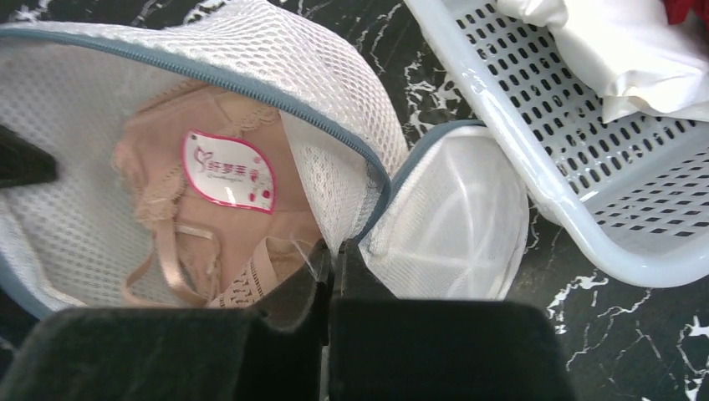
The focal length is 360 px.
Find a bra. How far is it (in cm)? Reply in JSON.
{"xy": [159, 180], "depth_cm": 18.5}
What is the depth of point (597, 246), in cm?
16.6
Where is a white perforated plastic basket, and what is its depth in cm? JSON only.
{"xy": [535, 142], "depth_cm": 17.7}
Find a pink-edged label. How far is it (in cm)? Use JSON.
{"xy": [230, 171], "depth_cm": 18.4}
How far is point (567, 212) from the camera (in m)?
0.170
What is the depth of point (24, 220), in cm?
15.3
